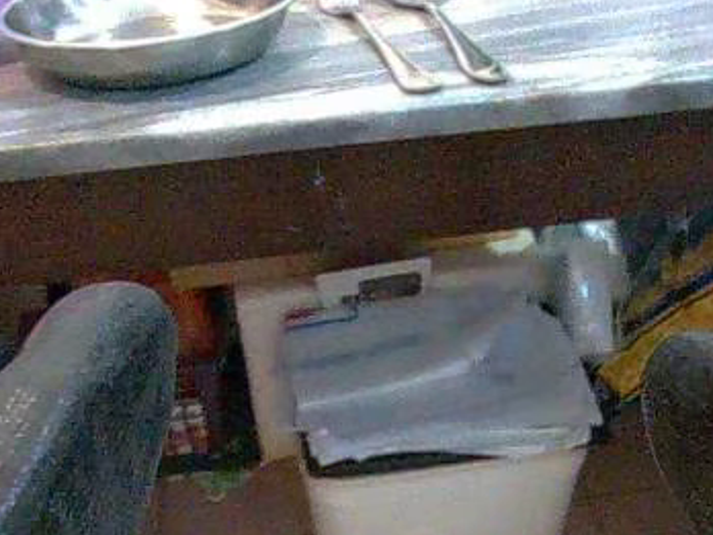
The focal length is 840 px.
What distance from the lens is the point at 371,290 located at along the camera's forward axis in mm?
974

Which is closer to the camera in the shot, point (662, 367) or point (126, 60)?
point (662, 367)

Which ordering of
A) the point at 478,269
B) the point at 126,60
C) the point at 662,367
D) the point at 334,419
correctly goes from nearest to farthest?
the point at 662,367 → the point at 126,60 → the point at 334,419 → the point at 478,269

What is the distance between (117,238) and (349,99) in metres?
0.139

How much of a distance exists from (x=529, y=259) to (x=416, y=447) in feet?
0.957

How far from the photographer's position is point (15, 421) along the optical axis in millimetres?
69

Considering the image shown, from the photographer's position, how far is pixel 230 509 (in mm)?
1087

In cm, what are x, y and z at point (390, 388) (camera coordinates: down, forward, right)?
(12.8, 88.0, 3.6)

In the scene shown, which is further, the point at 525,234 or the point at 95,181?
the point at 525,234

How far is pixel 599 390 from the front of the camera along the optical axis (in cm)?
109.4

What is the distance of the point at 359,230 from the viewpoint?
1.461ft

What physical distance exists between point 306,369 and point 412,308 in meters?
0.150

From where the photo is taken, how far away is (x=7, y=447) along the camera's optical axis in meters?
0.066

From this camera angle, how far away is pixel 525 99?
0.389 meters

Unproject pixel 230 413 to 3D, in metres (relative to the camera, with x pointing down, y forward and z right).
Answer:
(0.199, 1.136, -0.172)

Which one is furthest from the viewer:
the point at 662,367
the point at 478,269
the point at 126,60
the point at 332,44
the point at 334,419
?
the point at 478,269

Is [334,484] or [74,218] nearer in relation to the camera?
[74,218]

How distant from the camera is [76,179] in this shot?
1.306 ft

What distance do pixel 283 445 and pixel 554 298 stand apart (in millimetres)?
408

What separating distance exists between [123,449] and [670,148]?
40.1cm

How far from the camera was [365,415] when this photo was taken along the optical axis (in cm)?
86.8

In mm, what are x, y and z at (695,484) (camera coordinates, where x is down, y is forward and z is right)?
(25, 95, 39)

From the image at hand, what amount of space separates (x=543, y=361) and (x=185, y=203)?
593 mm
